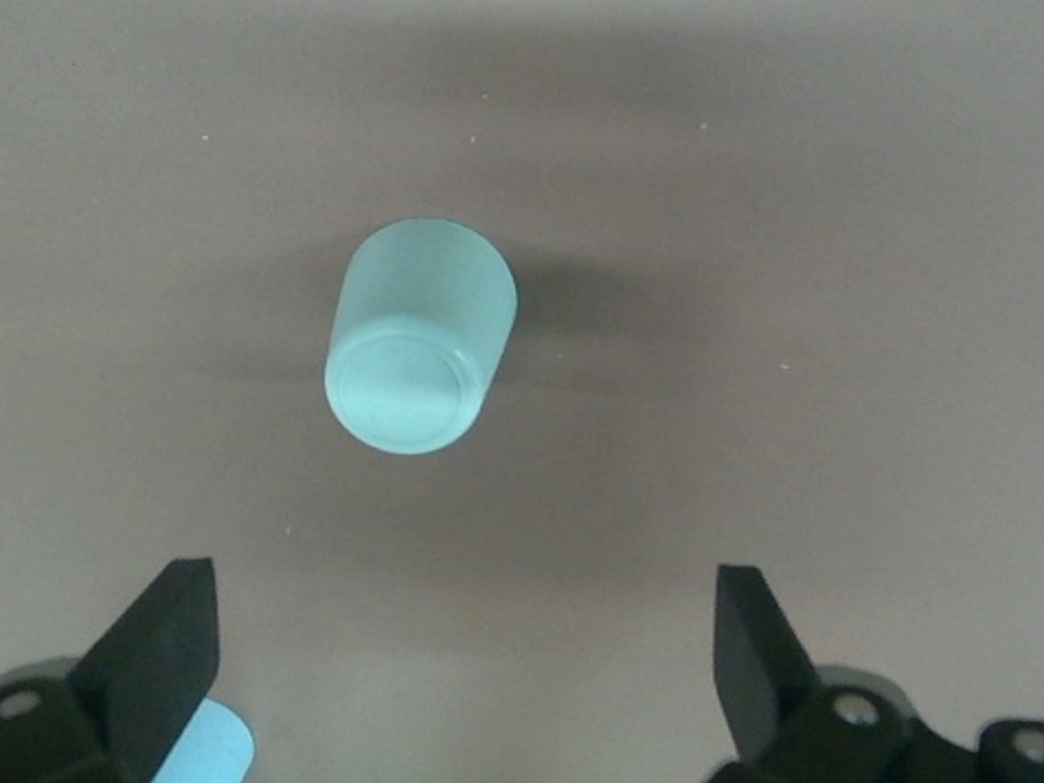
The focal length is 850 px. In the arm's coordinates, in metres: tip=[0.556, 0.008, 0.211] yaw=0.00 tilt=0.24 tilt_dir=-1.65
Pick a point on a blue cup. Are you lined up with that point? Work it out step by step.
Blue cup: pixel (428, 299)
Going straight down, the gripper lands at: (508, 240)
Gap right in the picture: about -0.027 m
Gap up in the picture: about -0.003 m
Picture right, in the arm's axes = (cos(yaw), sin(yaw)) = (cos(0.00), sin(0.00)) = (1.000, 0.000)
Picture up, in the arm's axes = (-sin(yaw), cos(yaw)) = (0.000, 1.000)
Move = gap right * picture right + gap up * picture up = -0.027 * (1.000, 0.000) + (-0.003) * (0.000, 1.000) = (-0.027, -0.003) m
Target = tip + move = (0.556, 0.008) + (-0.027, -0.003) = (0.529, 0.005) m
Length of the move = sqrt((-0.027)^2 + (-0.003)^2) = 0.027 m
Lined up (within 0.02 m)? 0.027 >= 0.02, so no
